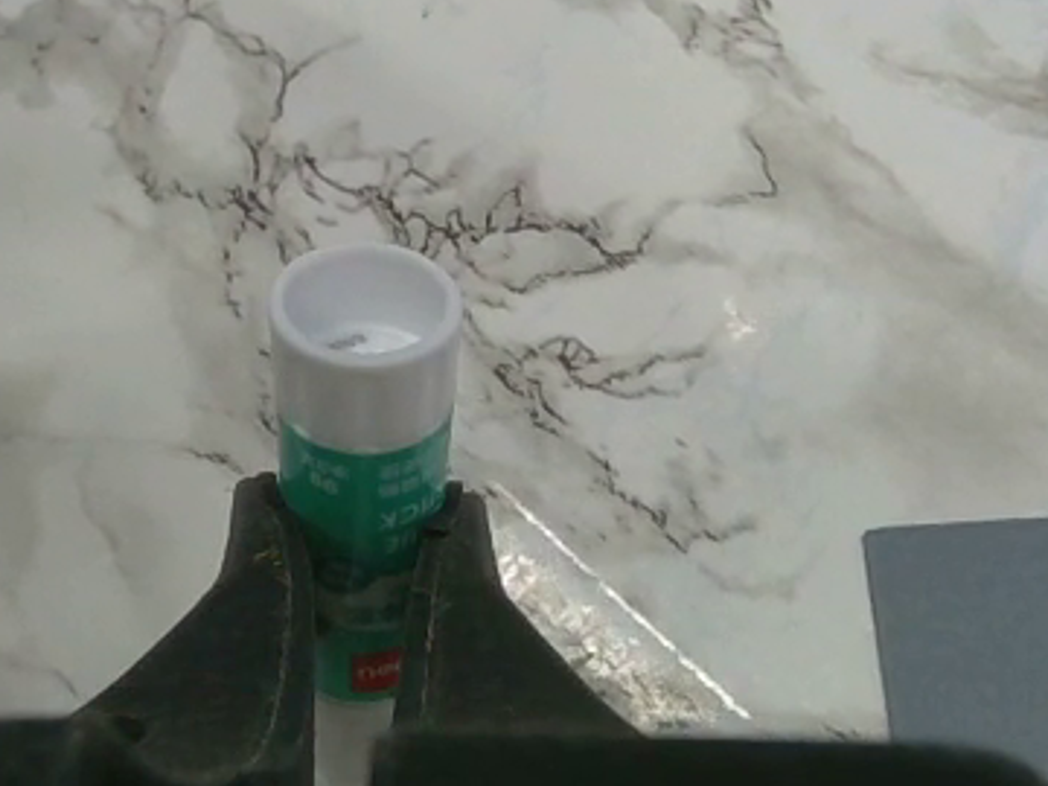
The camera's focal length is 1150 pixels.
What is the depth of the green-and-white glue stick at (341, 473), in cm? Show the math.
Real span ≈ 1.8 cm
Edge pixels: (280, 473), (446, 473)
Span in the image = 446 − 280 = 166 px
Distance from the camera = focal length × real span / span in the image = 1150 × 1.8 / 166 = 12.5 cm
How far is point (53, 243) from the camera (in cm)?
24.7
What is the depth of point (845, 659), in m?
0.160
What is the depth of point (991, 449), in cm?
16.9
